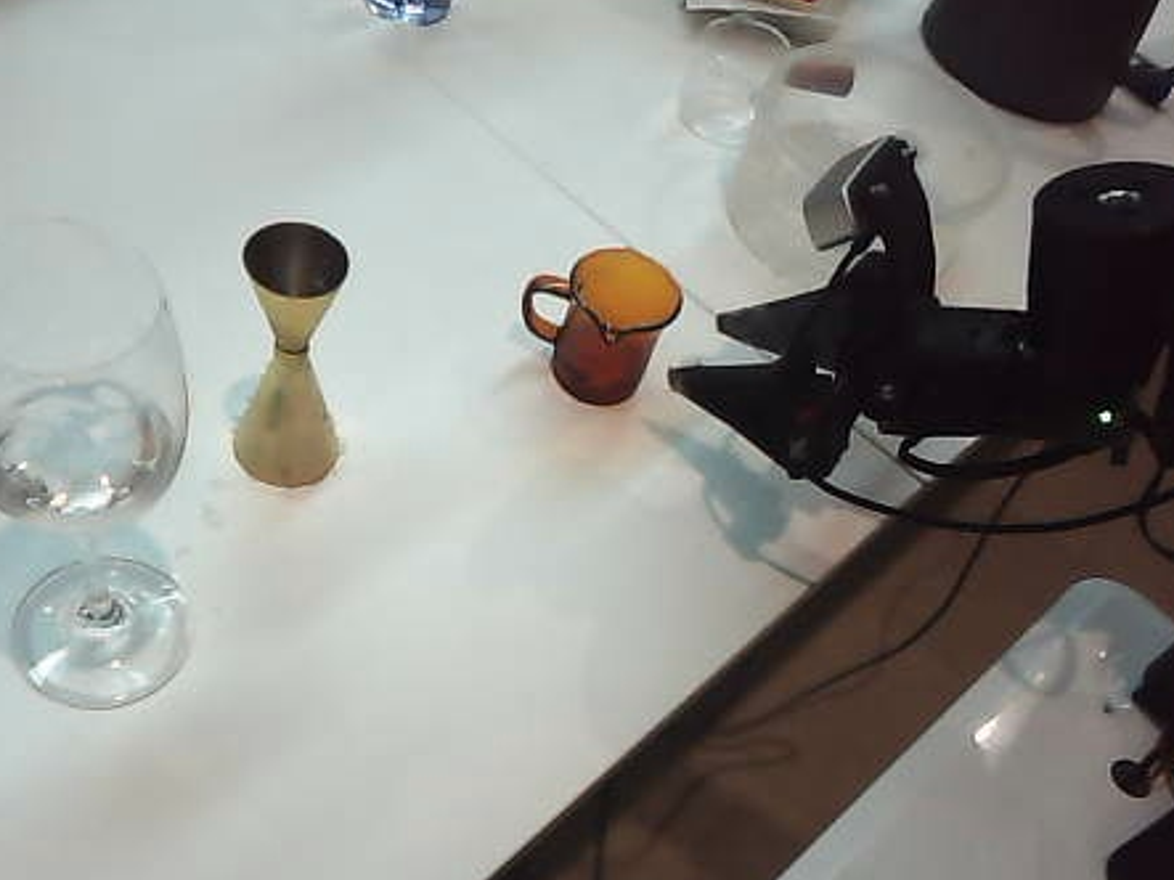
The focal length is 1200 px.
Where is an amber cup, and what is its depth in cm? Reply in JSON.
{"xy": [624, 298], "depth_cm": 63.2}
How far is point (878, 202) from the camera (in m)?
0.52
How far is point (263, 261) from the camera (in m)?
0.50
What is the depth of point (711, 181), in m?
0.77
